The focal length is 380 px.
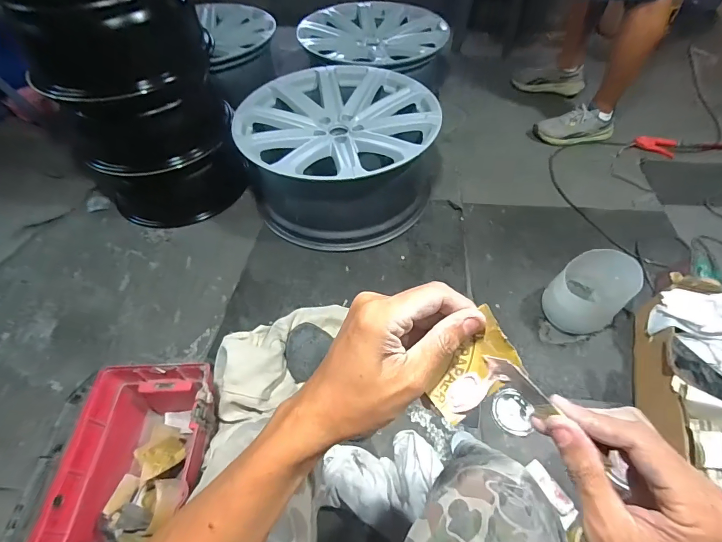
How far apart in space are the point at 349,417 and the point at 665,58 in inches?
91.09

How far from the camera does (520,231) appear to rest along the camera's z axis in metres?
1.136

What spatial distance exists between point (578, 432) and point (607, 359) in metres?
0.759

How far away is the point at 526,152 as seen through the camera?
4.493 ft

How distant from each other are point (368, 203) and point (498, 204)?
0.419 m

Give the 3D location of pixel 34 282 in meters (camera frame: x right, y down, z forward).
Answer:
(-0.907, 0.031, 1.059)

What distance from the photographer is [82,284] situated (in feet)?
3.428

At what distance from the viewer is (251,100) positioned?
112.8 centimetres

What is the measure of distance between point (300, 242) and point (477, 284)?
1.638ft

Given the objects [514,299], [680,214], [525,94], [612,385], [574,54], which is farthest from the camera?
[525,94]

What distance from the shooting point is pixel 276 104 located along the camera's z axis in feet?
3.848

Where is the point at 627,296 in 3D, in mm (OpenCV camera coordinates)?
(585, 56, 835)

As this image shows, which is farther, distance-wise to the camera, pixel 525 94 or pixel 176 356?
pixel 525 94

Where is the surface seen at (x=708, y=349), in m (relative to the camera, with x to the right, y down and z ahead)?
(0.695, 0.157, 0.761)

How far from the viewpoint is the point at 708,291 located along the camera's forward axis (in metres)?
0.807

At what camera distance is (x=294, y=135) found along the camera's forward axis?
41.50 inches

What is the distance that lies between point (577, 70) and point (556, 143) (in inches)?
14.73

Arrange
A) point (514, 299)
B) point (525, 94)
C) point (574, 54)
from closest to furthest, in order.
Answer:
point (514, 299), point (574, 54), point (525, 94)

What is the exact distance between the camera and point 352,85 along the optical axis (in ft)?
3.843

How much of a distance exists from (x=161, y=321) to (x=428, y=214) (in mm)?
785

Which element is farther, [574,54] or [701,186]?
[574,54]

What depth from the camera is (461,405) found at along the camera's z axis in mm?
259

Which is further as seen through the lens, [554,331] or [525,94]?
[525,94]
